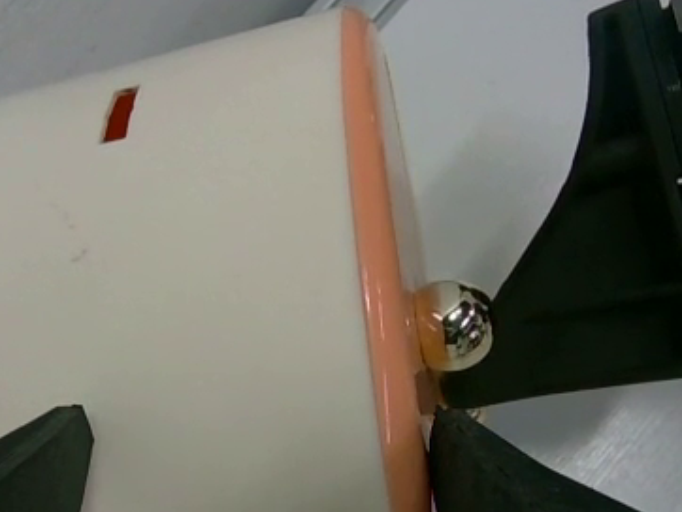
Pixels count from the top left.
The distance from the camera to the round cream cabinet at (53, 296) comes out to 6.2 in.
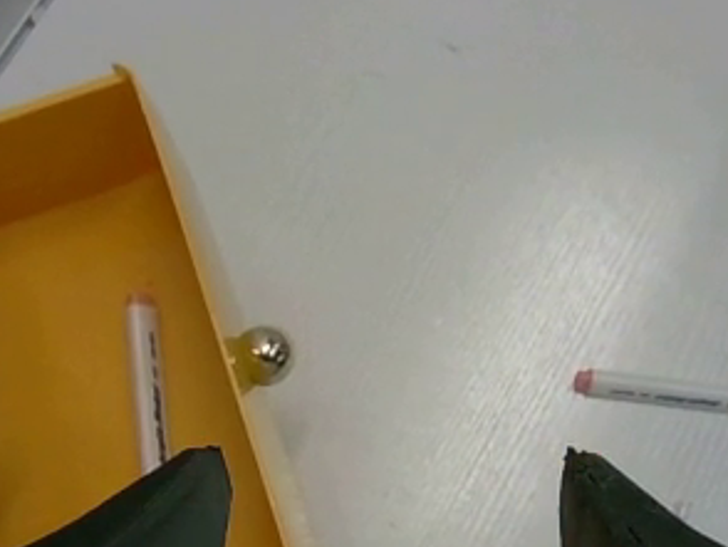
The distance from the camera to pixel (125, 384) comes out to 15.6 in.
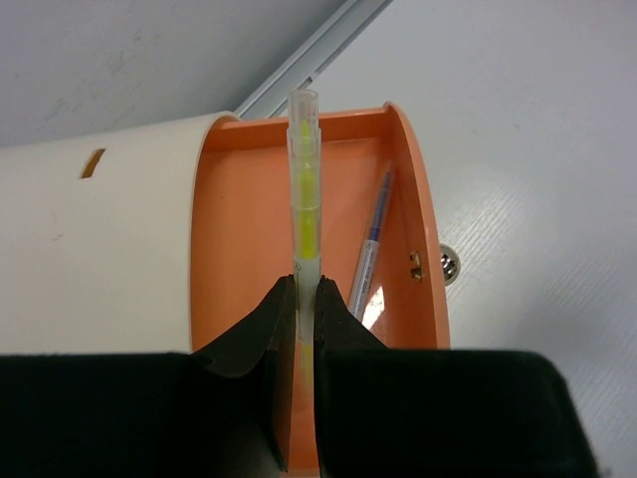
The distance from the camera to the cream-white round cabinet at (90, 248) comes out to 6.5 in.
